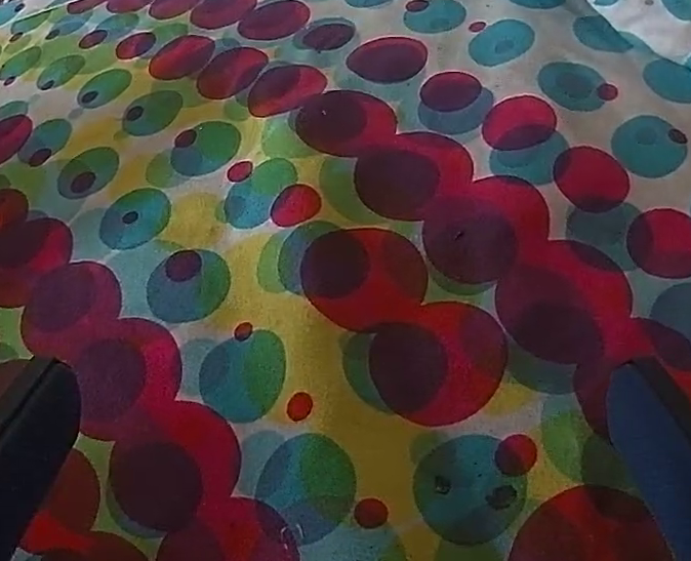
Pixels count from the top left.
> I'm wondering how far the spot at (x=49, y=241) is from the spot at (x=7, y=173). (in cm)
5 cm
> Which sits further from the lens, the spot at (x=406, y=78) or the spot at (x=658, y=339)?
The spot at (x=406, y=78)
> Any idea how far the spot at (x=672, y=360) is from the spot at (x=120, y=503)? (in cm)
13 cm
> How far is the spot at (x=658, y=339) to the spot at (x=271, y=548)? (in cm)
10 cm
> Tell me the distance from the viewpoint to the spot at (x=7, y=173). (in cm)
22 cm
